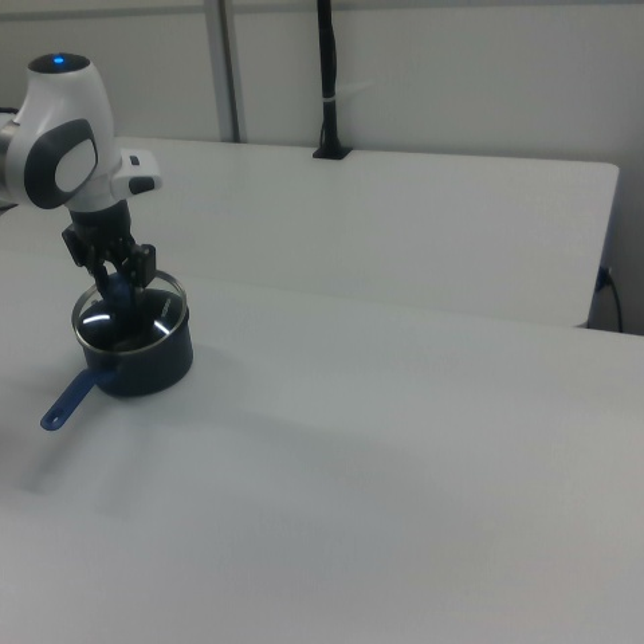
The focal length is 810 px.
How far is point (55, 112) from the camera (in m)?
0.884
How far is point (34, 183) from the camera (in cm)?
86.9
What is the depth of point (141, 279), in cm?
108.7
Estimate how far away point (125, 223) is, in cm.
105.0
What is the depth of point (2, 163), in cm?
87.1
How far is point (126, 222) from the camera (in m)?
1.053
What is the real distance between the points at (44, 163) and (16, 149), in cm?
3.3
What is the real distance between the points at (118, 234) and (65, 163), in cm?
17.9
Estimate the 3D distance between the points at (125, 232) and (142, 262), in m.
0.044
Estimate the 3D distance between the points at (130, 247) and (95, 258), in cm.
6.8
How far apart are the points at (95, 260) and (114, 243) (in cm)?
6.1
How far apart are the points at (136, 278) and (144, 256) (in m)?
0.053
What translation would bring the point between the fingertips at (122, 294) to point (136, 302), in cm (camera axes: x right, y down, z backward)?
2.2, 1.2, 2.5
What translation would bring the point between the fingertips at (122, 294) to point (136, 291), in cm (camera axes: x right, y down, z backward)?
2.3, -0.2, 3.6
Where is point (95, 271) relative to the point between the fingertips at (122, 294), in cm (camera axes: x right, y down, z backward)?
-3.6, -3.1, 1.7
